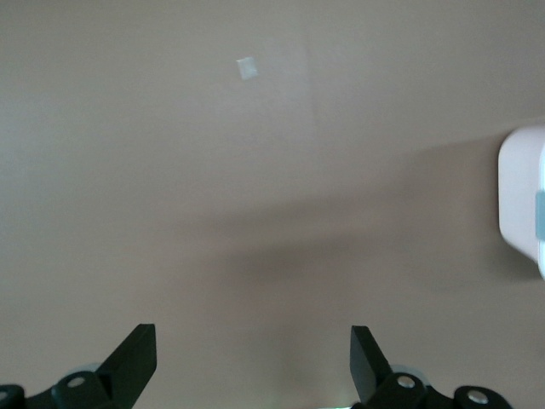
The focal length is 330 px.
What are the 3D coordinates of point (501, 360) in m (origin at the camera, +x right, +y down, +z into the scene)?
(0.420, 0.284, 0.608)

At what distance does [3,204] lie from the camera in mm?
565

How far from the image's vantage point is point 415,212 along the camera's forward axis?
1.806 ft

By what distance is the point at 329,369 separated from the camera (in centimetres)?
63.4

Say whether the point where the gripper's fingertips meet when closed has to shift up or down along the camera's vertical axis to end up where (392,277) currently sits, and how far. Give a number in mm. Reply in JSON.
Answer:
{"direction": "down", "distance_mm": 60}

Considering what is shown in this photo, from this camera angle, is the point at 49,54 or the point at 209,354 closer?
the point at 49,54

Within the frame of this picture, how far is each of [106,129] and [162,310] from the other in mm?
331

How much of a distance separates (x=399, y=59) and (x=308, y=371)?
0.574m

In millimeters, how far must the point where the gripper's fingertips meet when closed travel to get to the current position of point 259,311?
461

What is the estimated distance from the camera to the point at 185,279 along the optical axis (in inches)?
23.31

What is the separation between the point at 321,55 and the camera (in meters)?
0.495

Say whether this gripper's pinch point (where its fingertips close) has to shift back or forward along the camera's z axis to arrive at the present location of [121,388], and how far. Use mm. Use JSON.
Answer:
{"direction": "back", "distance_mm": 41}

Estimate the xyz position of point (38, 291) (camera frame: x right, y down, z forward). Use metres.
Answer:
(-0.439, 0.155, 0.607)

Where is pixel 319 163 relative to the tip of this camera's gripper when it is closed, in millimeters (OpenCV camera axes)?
(83, -135, 372)

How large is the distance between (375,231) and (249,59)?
0.344 m

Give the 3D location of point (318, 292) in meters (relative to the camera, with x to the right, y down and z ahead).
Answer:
(0.079, 0.152, 0.593)

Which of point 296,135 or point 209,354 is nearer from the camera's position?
point 296,135

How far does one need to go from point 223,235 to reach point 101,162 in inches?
9.21

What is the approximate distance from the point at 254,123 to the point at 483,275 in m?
0.473

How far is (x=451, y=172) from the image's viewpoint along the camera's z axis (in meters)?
0.529

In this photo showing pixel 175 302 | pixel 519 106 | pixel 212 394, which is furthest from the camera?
pixel 212 394

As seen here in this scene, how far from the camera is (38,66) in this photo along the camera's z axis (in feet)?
1.663

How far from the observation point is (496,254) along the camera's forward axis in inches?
22.10

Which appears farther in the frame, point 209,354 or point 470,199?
point 209,354

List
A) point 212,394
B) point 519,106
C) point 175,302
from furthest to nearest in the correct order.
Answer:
point 212,394 > point 175,302 > point 519,106

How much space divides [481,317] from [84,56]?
0.798 meters

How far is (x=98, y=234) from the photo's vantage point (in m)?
0.574
